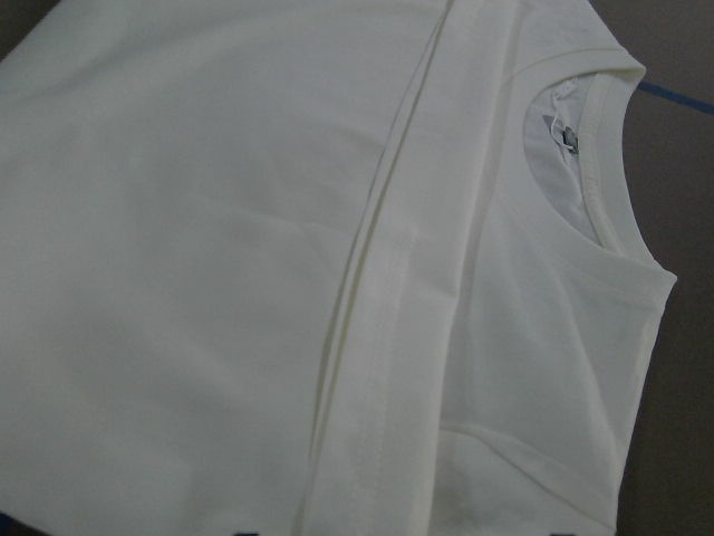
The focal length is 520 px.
(1) Can you tell how far the surface at [161, 179] is from the camera (inches)? Just the number.
Solution: 10
(2) Could you estimate how far the surface at [123, 185] is from the camera (inches)? Just the number.
Solution: 9
(3) What's the camera's distance to the surface at [542, 102] (inches)? Just the number.
Solution: 13
(4) Which is further into the scene, the surface at [686, 391] or the surface at [427, 28]?
Solution: surface at [427, 28]
(5) What's the distance from my viewpoint to the surface at [160, 200] (inches)? Just the number.
Solution: 9
